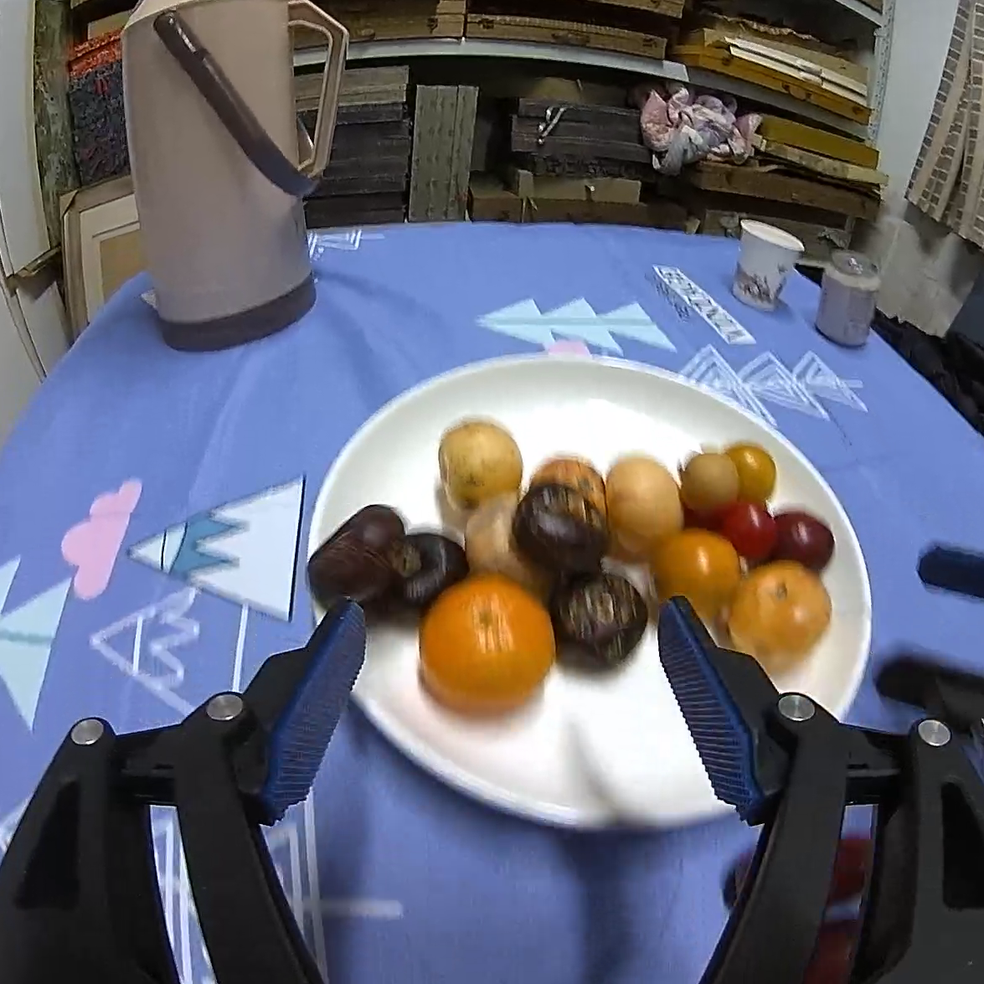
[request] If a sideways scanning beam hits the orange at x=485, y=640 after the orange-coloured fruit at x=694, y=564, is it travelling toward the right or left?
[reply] Left.
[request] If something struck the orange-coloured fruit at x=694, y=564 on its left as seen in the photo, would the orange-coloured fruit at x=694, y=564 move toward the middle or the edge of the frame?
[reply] The edge.
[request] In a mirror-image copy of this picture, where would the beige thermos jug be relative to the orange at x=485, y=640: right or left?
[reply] Right.
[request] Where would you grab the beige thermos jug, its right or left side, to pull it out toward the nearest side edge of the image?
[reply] Left.
